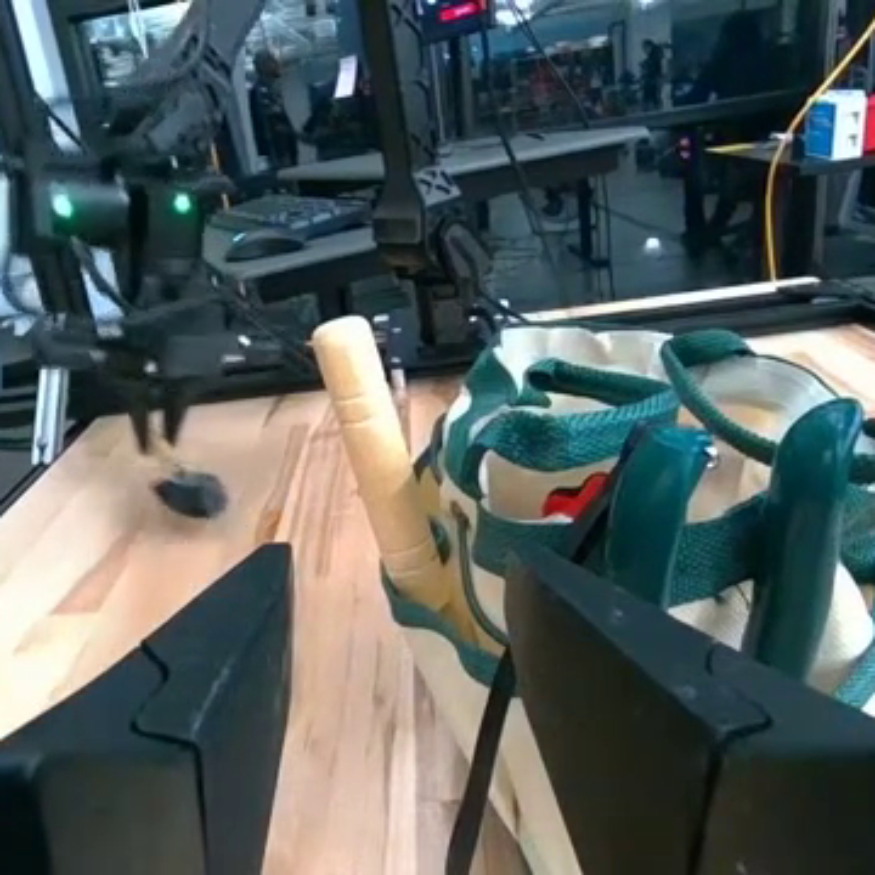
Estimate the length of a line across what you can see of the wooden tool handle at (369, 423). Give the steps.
Actual size ≈ 8.5 cm
Edges: (336, 319), (428, 606)
Size in pixels = √((428 − 336)² + (606 − 319)²) = 301 px
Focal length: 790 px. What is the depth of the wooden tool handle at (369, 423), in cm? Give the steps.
Depth = focal length × actual size ÷ size in pixels = 790 × 8.5 ÷ 301 = 22.3 cm
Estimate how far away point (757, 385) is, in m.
0.285
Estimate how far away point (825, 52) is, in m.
2.998
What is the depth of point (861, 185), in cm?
298.0
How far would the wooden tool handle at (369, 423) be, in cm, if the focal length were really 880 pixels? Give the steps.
Depth = focal length × actual size ÷ size in pixels = 880 × 8.5 ÷ 301 = 24.9 cm
